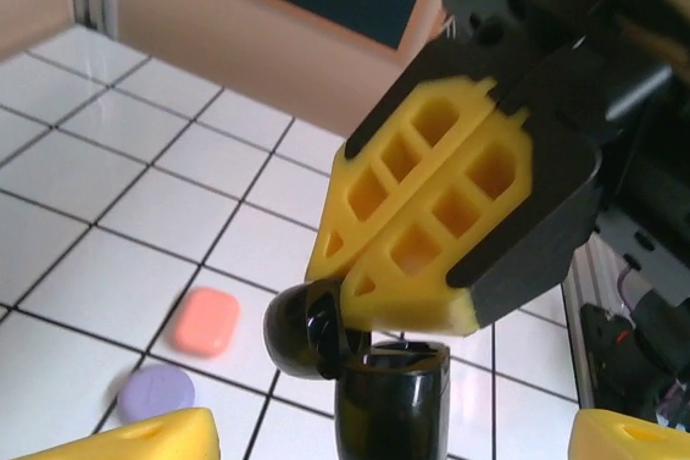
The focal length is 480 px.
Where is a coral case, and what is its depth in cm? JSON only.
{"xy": [204, 320], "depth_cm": 38.3}
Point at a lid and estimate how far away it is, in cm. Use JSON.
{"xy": [299, 333], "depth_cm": 9.4}
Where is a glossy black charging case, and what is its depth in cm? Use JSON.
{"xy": [390, 430], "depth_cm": 8.6}
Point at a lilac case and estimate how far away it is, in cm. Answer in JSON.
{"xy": [156, 391], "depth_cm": 33.5}
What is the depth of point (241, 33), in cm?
66.1
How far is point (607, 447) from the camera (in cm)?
7.6
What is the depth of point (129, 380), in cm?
33.4
